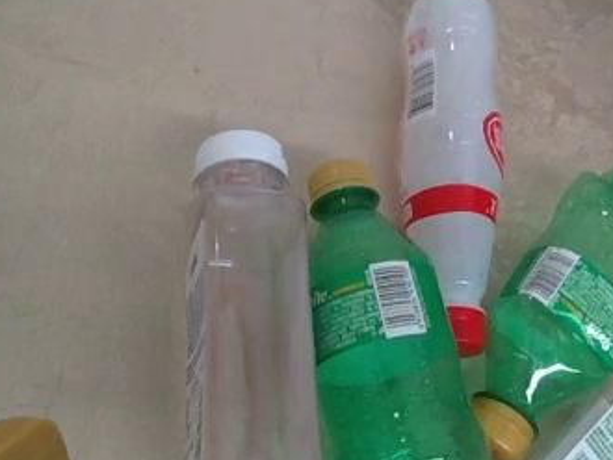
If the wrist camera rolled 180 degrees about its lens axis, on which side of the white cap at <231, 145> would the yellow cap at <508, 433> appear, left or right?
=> left
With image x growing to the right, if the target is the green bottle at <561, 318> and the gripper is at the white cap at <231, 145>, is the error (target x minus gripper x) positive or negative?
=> positive
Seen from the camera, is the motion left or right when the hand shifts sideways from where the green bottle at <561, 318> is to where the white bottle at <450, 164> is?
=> left
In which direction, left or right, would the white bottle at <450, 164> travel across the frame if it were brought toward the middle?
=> left
